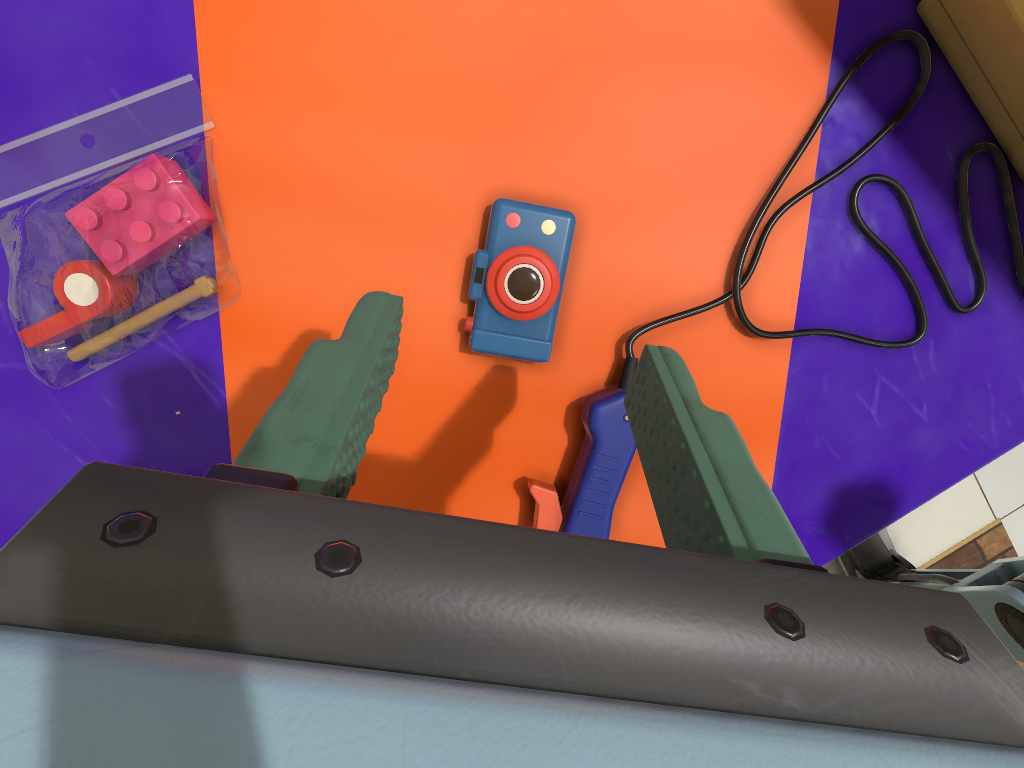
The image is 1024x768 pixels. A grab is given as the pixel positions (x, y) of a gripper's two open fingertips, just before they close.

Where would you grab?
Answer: [[443, 267], [587, 295]]

